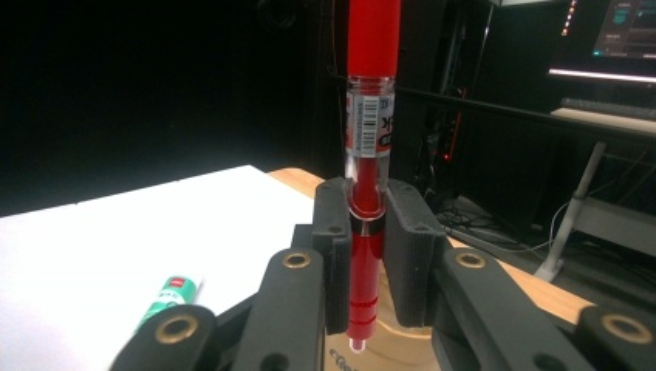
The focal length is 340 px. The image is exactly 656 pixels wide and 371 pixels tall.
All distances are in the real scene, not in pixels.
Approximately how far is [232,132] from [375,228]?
1.280 m

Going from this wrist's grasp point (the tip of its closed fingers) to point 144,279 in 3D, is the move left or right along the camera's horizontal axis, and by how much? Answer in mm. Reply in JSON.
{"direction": "left", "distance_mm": 173}

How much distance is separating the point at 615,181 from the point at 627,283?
0.453m

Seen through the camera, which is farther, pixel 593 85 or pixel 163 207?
pixel 593 85

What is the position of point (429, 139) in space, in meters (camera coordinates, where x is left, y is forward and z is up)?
(-0.559, 1.870, 0.254)

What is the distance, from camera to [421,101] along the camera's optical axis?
1.129 m

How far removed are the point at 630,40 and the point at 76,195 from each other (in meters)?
1.862

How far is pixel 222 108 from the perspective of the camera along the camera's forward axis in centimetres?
123.1

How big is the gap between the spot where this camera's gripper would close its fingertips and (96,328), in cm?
24.6

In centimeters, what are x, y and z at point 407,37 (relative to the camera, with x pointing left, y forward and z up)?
(-32.4, 137.8, 60.8)

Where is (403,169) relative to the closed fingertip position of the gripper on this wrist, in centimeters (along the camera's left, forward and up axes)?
(-33.2, 143.5, 8.1)

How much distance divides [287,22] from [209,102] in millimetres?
441

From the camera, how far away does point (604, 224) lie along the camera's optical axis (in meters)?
1.329

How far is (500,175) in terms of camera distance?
1719mm

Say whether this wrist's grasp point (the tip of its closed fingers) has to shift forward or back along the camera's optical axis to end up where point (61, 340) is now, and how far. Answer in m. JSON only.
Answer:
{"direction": "forward", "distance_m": 0.122}

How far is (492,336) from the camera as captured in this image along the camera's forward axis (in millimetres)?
48

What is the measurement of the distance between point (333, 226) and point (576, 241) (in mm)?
2025

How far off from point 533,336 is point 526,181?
1.760 m

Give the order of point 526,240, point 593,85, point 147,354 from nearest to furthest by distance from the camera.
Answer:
point 147,354, point 593,85, point 526,240

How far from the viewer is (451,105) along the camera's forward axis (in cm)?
105.8

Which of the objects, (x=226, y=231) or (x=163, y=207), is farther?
(x=163, y=207)

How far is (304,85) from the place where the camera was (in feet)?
4.701

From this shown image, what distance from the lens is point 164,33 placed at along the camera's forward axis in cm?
102.4

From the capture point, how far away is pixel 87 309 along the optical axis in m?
0.262

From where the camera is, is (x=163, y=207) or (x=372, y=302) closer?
(x=372, y=302)

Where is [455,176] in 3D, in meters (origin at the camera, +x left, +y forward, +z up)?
(-0.771, 2.044, 0.052)

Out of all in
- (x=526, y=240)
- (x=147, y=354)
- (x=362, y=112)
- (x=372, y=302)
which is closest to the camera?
(x=147, y=354)
